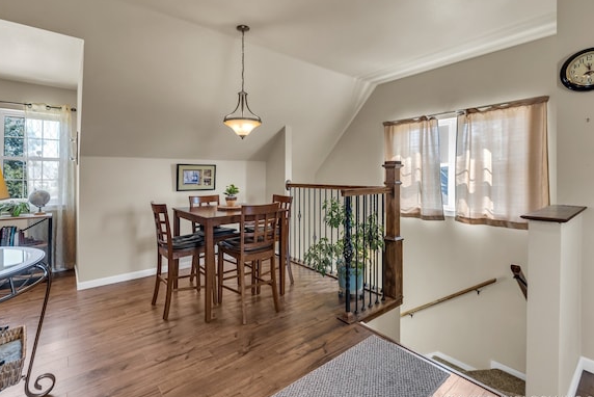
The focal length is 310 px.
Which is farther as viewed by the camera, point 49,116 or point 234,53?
point 49,116

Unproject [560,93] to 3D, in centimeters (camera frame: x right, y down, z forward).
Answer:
(179, -72, 216)

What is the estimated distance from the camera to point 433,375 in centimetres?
203

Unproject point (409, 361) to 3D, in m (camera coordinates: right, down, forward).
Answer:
(0.77, 1.12, 2.18)

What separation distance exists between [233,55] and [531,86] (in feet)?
10.1

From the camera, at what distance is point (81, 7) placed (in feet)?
7.49

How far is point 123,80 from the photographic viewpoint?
290 cm

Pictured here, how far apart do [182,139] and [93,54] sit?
55.3 inches

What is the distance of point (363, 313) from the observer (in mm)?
2860

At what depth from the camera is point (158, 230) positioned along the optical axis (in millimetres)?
2884

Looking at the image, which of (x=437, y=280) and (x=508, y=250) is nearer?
(x=508, y=250)

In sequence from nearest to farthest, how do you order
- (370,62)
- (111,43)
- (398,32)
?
(111,43)
(398,32)
(370,62)

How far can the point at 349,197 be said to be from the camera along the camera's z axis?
269 cm

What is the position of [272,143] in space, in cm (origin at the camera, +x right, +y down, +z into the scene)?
(-38, -85, 472)

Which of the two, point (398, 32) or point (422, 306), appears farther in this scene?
point (422, 306)

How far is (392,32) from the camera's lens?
10.1 ft

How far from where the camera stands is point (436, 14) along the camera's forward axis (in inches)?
108

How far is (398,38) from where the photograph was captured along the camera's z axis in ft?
10.6

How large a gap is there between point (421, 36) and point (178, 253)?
10.6 ft

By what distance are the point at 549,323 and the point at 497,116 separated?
249 cm

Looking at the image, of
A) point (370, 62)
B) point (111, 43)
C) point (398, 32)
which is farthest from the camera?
point (370, 62)

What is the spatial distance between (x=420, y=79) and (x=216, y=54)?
2.64 meters

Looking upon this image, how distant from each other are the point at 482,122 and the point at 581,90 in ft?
4.72
